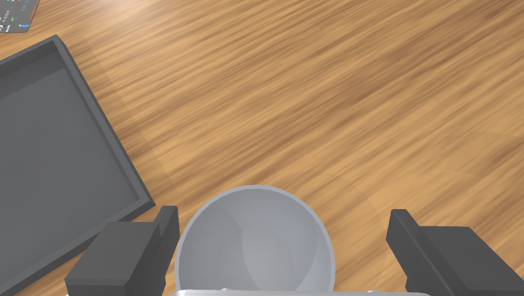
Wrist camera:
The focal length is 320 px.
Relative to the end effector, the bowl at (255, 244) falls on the left.
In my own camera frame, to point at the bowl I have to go down.
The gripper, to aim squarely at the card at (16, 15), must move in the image up.
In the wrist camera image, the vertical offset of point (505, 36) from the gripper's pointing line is 6 centimeters up.
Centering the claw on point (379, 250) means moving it 9 centimeters to the right and 10 centimeters down.
